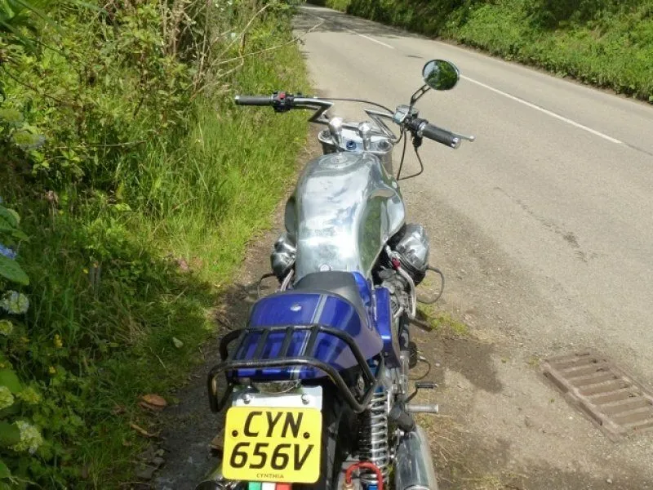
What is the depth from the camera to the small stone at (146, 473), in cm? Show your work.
Edge pixels: (137, 475), (157, 467)
Real size parallel to the image plane ≈ 9.4 cm
Size in pixels = √((157 − 137)² + (475 − 467)²) = 22 px
Focal length ≈ 650 px
Distance from the camera = focal length × real size / size in pixels = 650 × 9.4 / 22 = 277.7 cm
